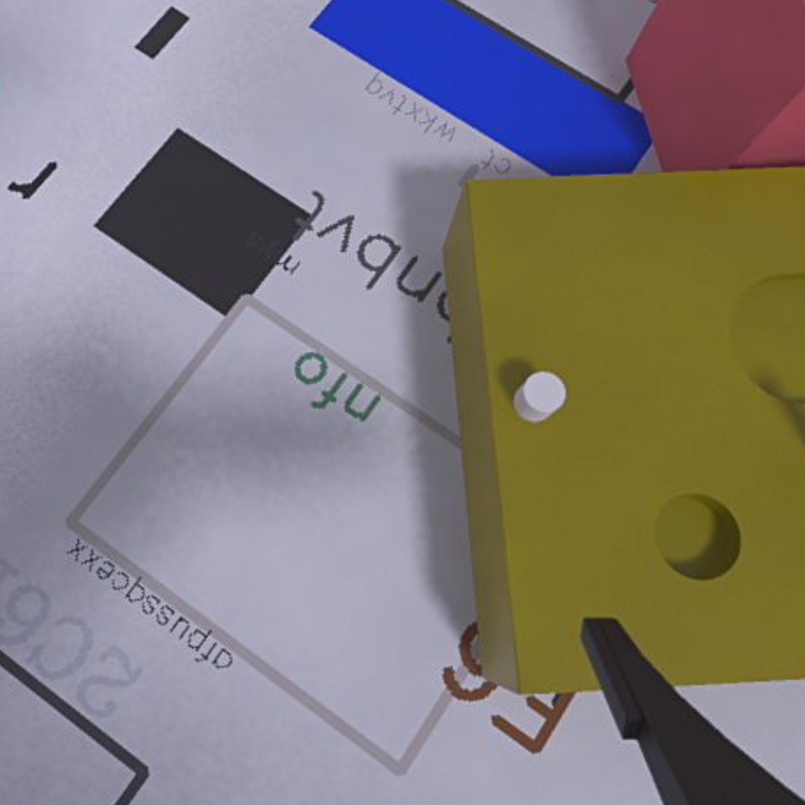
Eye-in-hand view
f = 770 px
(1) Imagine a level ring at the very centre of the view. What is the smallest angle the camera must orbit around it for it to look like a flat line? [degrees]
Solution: 74
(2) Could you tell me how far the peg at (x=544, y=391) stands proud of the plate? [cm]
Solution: 1.0
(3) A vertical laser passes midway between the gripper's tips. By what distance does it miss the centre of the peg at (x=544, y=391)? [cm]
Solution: 8.0
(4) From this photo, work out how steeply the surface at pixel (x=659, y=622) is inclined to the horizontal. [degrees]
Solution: 0
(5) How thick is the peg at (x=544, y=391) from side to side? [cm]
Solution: 1.0
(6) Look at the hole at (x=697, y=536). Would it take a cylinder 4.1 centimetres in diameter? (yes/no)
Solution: No.
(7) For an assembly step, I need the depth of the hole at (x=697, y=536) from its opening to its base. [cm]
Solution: 0.7
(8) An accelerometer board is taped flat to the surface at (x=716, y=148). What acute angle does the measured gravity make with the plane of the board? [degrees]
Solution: 0
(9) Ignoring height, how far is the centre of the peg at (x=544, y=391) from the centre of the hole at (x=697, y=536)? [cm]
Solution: 5.0
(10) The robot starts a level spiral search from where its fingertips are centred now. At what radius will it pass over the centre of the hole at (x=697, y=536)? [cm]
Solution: 9.9
